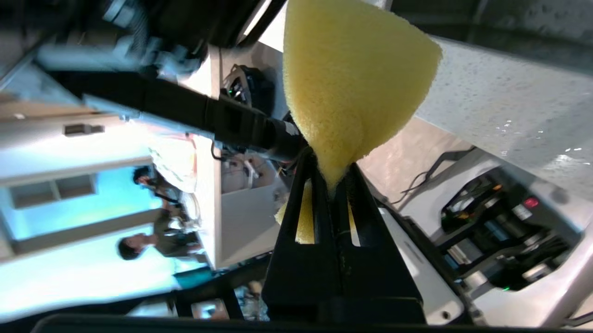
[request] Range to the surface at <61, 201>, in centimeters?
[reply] 403.1 centimeters
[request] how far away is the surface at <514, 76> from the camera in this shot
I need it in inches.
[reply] 12.2 inches
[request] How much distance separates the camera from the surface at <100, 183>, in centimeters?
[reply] 417.6 centimeters
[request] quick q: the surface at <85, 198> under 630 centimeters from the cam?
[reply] yes
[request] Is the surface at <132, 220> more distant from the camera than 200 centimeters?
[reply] yes
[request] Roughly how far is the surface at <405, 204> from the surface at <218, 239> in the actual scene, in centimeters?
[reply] 113.1 centimeters
